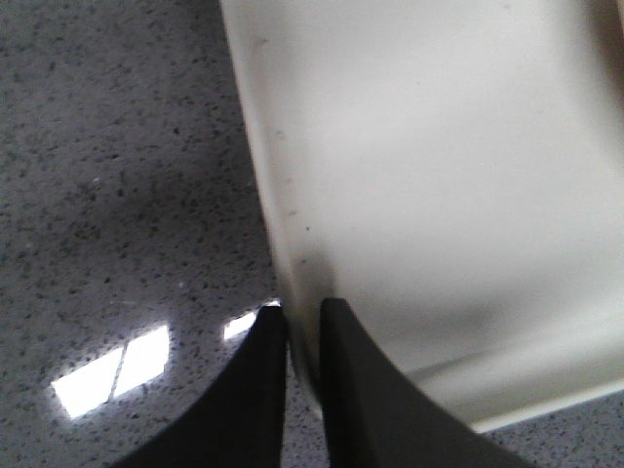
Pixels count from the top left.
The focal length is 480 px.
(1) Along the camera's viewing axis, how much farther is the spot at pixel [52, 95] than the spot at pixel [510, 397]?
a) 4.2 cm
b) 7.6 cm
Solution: a) 4.2 cm
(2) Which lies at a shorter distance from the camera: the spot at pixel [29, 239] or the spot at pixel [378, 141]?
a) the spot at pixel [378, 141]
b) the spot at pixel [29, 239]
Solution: a) the spot at pixel [378, 141]
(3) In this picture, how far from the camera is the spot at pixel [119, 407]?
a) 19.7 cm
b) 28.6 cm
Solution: a) 19.7 cm
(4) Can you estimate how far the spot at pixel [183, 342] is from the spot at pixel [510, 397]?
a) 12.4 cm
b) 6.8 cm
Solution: a) 12.4 cm
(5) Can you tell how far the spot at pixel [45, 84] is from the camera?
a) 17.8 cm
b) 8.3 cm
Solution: a) 17.8 cm
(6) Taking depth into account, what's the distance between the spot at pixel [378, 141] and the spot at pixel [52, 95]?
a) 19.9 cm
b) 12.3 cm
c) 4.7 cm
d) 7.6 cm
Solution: b) 12.3 cm
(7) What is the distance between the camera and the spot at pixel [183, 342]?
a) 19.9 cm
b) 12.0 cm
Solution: a) 19.9 cm
